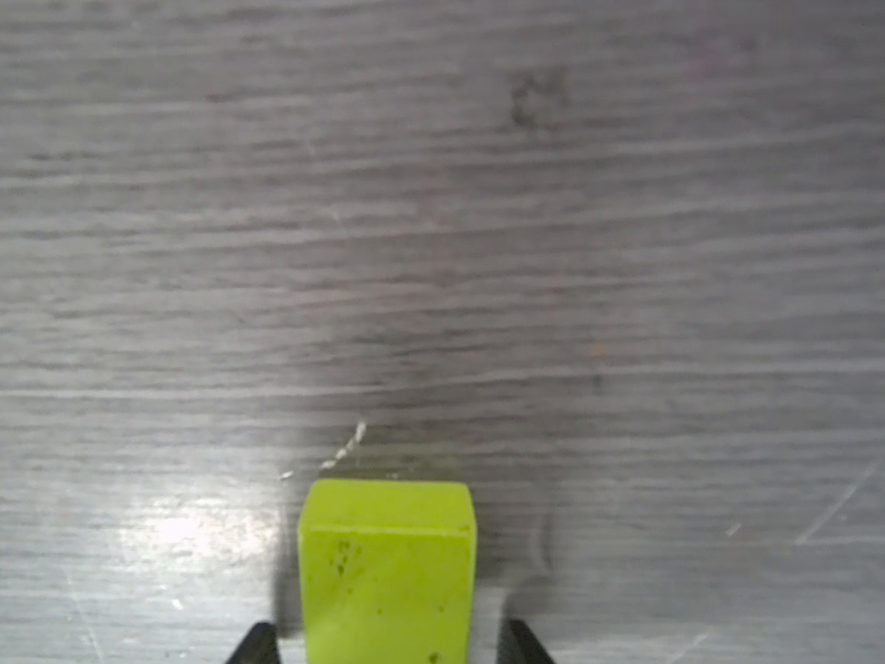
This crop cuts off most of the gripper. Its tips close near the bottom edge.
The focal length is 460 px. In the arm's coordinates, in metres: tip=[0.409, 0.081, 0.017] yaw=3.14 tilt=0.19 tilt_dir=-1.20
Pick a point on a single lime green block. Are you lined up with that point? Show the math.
Single lime green block: pixel (384, 578)
Spot straight below the gripper: (401, 643)
Offset right in the picture: about -0.001 m
Offset up in the picture: about 0.027 m
Picture right, in the arm's axes = (cos(yaw), sin(yaw)) = (cos(3.14), sin(3.14)) = (-1.000, 0.002)
Picture up, in the arm's axes = (-sin(yaw), cos(yaw)) = (-0.002, -1.000)
Move = offset right * picture right + offset up * picture up = -0.001 * (-1.000, 0.002) + 0.027 * (-0.002, -1.000) = (0.001, -0.027) m
Target = tip + move = (0.409, 0.081) + (0.001, -0.027) = (0.410, 0.054) m
Length of the move = sqrt(0.001^2 + (-0.027)^2) = 0.027 m
Lined up (within 0.02 m)? 0.027 >= 0.02, so no
